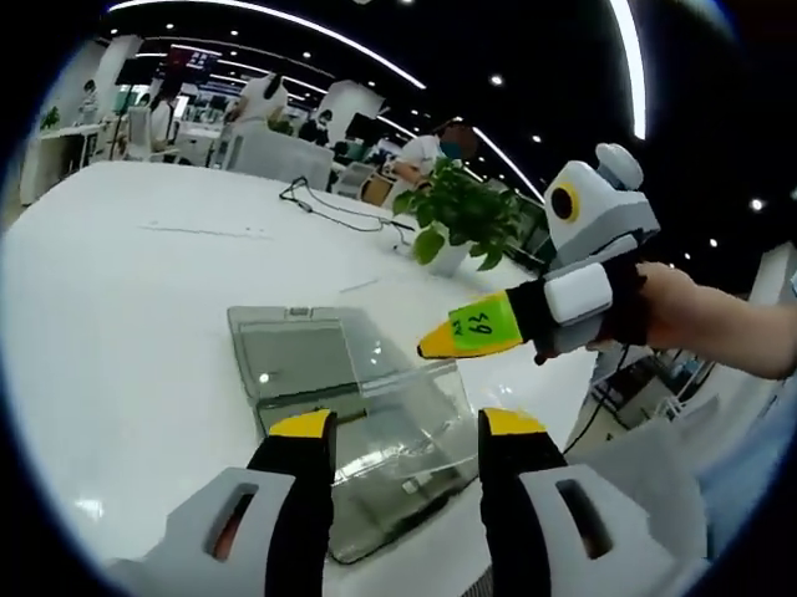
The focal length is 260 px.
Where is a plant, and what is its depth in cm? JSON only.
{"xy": [477, 214], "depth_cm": 59.0}
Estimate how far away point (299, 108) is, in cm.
401.8
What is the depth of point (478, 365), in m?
0.39
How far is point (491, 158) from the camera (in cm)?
470.0
